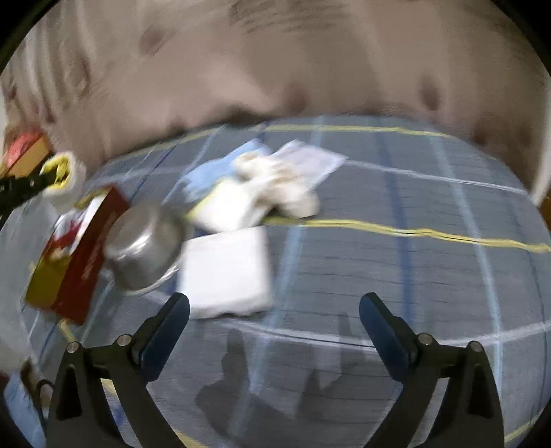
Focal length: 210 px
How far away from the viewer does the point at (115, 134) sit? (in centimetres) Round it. Approximately 45 centimetres.
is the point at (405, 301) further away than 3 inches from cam Yes.
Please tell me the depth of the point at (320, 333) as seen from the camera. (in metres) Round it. Estimated at 0.14 metres.
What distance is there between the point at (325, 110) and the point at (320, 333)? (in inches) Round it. 15 inches
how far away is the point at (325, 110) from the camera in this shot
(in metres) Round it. Estimated at 0.34 metres.
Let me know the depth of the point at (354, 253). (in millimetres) 173 millimetres.
